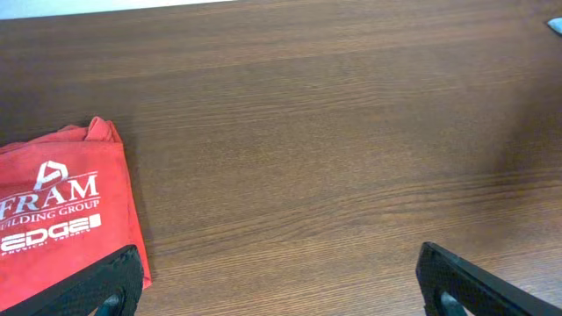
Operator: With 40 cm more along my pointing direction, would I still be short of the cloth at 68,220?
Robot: no
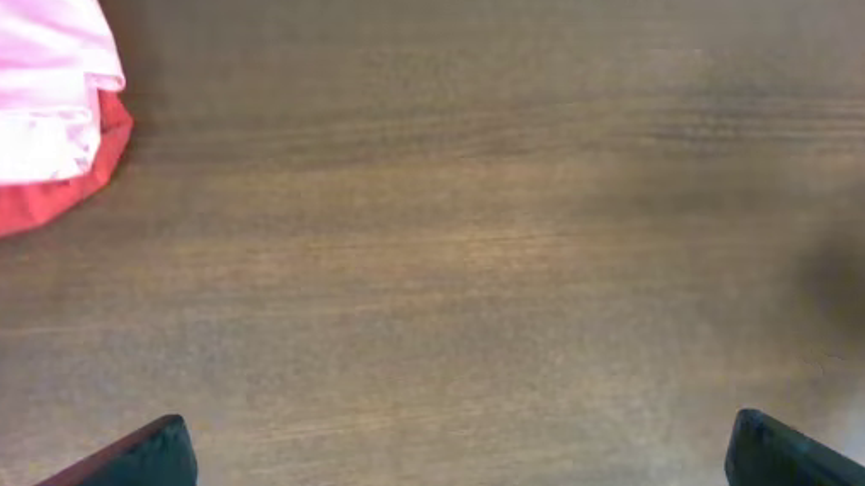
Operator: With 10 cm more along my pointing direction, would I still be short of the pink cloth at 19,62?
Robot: yes
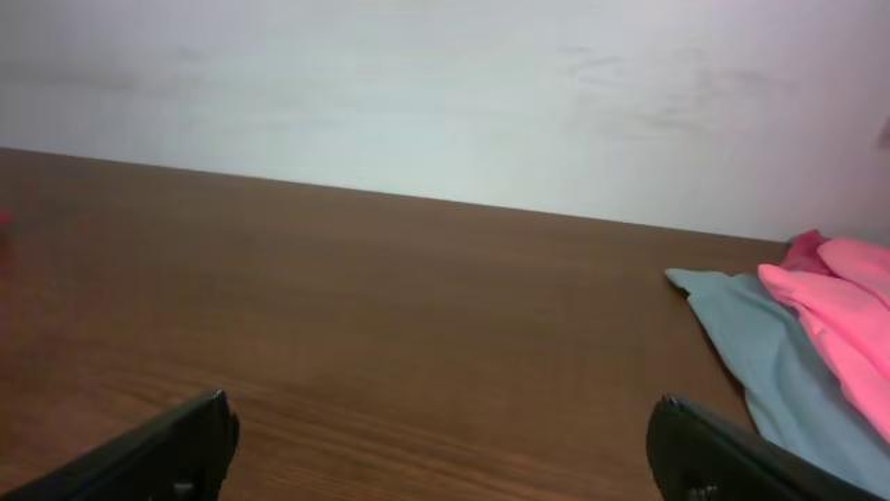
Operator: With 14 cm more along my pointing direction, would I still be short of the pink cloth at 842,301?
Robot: yes
